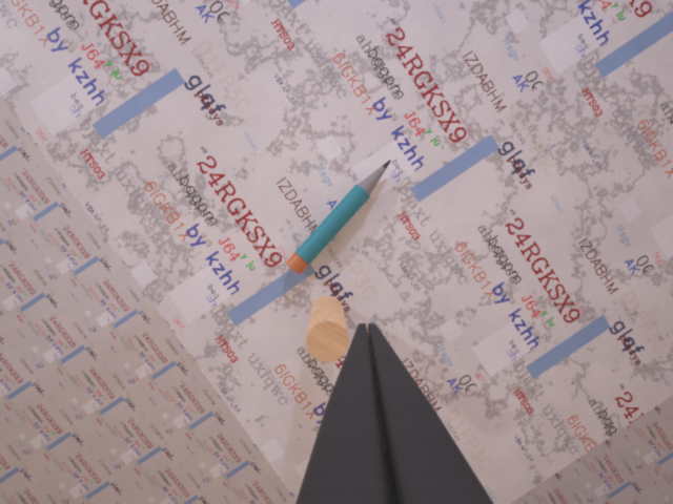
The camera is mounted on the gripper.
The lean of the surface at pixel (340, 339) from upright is 90°.
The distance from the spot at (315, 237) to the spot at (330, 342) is 10.1 centimeters.
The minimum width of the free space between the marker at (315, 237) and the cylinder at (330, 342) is 2.9 centimeters.
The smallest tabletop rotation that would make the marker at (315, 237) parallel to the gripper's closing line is 49°.
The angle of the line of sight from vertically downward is 4°.
